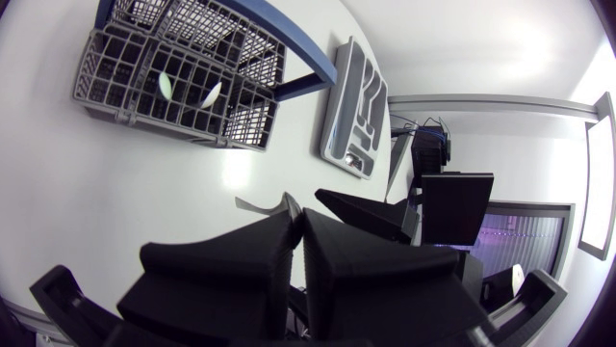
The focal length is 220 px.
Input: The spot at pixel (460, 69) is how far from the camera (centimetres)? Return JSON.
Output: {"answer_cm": 79.3}
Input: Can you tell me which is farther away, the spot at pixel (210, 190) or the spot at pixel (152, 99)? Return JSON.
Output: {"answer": "spot at pixel (210, 190)"}
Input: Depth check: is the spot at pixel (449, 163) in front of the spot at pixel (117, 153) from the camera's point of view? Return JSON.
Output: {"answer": false}
